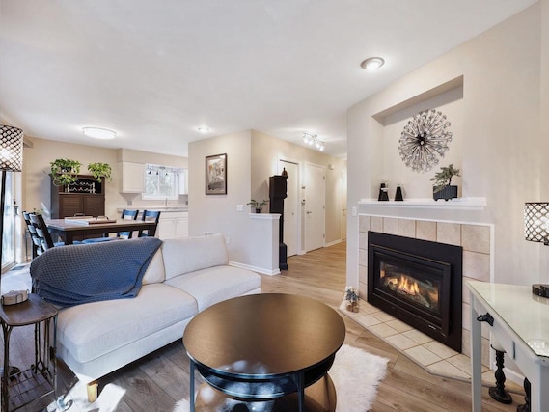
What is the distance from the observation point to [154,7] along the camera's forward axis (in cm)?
170

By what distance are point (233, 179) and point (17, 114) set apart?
126 inches

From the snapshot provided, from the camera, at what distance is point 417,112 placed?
8.32ft

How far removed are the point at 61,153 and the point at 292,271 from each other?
547 centimetres

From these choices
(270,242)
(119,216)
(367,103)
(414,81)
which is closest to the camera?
(414,81)

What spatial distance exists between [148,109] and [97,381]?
3.19 m

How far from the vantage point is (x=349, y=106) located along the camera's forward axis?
3.29m

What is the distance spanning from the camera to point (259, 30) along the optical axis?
6.22 ft

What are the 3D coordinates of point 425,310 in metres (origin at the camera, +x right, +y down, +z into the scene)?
(1.36, 0.93, 2.21)

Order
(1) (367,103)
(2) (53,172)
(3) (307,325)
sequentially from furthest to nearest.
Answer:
(2) (53,172)
(1) (367,103)
(3) (307,325)

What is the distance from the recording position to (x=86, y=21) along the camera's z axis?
73.3 inches

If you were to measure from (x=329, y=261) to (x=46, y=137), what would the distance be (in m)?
6.16

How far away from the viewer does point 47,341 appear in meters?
1.60

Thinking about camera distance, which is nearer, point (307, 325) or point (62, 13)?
point (307, 325)

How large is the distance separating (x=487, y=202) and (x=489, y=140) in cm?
45

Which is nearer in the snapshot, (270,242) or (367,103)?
(367,103)

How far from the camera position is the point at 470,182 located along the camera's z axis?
74.2 inches

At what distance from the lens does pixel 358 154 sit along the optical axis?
3078 millimetres

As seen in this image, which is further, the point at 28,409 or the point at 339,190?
the point at 339,190

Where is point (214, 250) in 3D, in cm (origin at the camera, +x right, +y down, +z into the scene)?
(-65, 49, 284)

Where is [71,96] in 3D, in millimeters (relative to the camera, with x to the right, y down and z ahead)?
(-2424, -1325, 3204)

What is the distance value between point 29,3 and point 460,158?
3.34m

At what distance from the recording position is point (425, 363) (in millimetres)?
1799
